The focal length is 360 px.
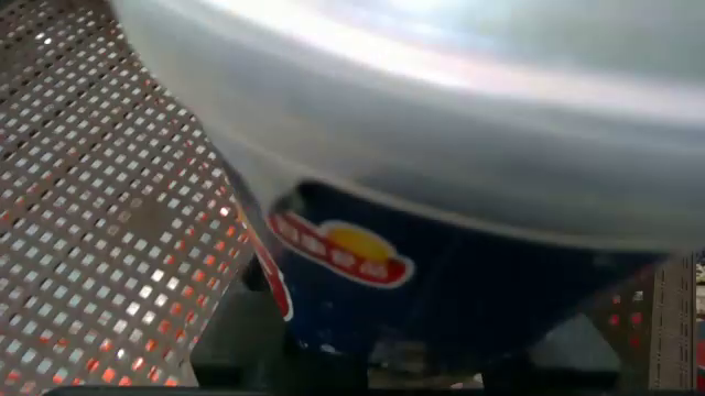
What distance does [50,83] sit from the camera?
0.28 metres

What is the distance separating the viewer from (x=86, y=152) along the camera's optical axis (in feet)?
0.86

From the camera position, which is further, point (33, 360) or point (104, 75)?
point (104, 75)

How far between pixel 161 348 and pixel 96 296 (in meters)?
0.06

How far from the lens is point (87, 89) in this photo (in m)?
0.28

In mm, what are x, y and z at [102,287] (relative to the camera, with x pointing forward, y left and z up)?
(230, 157, -53)

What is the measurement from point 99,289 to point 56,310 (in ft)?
0.08

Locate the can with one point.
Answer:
(442, 274)

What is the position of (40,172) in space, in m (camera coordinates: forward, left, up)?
(0.255, 0.218, 0.023)

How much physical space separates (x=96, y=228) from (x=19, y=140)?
0.10 metres

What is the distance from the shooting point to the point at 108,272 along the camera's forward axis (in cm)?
23.6

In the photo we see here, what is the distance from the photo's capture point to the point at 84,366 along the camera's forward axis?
211 millimetres

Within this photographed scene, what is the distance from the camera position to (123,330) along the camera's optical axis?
0.724ft

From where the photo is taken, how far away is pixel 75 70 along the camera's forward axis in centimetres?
28.5

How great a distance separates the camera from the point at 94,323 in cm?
22.1

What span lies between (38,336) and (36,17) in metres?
0.26

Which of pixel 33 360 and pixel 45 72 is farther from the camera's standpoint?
pixel 45 72
